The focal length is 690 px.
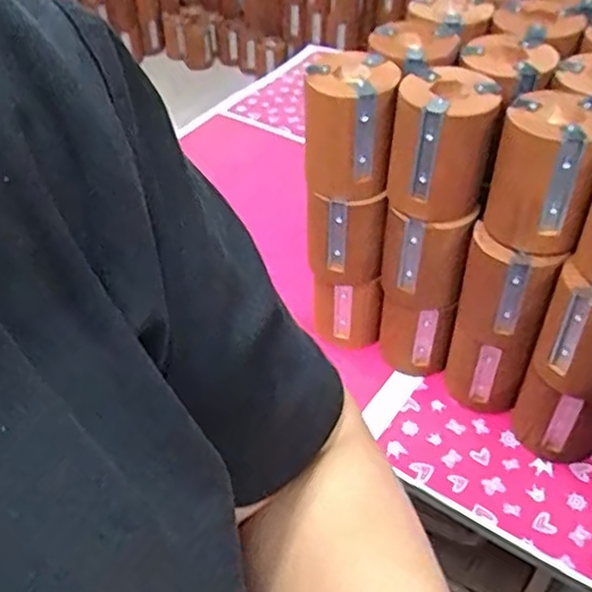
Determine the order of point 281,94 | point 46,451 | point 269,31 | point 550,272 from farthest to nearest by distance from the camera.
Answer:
1. point 269,31
2. point 281,94
3. point 550,272
4. point 46,451

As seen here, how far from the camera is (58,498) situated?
139 millimetres

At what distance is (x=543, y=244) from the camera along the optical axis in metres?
0.566

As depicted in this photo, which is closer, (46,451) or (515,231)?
(46,451)

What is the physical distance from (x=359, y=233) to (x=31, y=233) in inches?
20.08

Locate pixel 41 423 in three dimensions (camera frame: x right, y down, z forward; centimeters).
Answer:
(-5.2, 2.6, 13.8)

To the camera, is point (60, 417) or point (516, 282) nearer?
point (60, 417)

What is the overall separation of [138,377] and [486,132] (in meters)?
0.466

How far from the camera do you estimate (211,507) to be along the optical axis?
17.4 centimetres

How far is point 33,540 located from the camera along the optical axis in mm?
134

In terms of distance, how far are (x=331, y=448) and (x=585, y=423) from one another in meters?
0.422

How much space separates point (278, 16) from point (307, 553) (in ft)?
5.808

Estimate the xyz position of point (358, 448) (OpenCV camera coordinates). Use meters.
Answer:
(0.025, 0.061, 0.273)

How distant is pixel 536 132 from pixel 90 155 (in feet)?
1.378

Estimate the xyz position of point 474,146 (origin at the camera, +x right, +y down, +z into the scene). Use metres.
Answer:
(0.144, -0.121, 0.565)

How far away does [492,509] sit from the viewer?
62.5cm

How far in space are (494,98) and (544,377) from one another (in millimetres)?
237

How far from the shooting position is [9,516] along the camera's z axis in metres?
0.132

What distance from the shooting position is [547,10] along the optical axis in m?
0.677

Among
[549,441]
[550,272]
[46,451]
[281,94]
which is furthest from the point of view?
[281,94]

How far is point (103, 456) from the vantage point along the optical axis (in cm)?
14.7

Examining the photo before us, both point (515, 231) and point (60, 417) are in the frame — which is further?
point (515, 231)

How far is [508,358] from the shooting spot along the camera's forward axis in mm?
635
